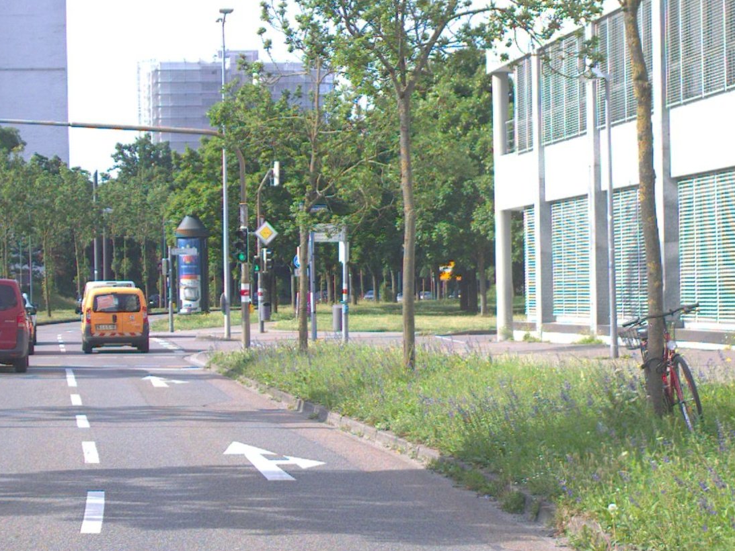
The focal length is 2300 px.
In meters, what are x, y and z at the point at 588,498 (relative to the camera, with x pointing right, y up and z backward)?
(1.46, -1.46, -15.19)

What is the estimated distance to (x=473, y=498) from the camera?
1736 cm

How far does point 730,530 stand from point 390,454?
9.48 m

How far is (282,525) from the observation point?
15.3m

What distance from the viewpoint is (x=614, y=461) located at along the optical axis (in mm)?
16827

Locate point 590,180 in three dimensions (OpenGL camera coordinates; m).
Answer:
(4.91, 2.07, -50.80)

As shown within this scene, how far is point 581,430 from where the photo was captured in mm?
17946

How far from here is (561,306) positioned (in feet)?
175

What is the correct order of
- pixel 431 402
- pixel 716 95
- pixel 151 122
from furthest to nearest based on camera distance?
1. pixel 151 122
2. pixel 716 95
3. pixel 431 402

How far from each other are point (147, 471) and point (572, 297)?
34.2m

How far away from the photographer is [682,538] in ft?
41.0

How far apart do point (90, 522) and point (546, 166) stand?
40601 millimetres

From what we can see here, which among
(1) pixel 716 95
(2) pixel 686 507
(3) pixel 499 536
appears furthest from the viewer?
(1) pixel 716 95

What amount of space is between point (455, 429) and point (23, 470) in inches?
159

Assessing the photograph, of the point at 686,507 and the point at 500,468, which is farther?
the point at 500,468

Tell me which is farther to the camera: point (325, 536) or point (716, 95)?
point (716, 95)

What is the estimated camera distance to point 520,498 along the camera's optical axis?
56.0 feet

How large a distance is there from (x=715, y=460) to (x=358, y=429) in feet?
36.4

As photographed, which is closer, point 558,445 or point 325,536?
point 325,536

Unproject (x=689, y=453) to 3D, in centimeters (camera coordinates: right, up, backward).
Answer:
(213, -117, -1529)

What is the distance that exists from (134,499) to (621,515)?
4475mm

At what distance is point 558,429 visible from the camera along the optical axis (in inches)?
753

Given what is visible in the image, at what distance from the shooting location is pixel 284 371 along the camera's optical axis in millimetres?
37804
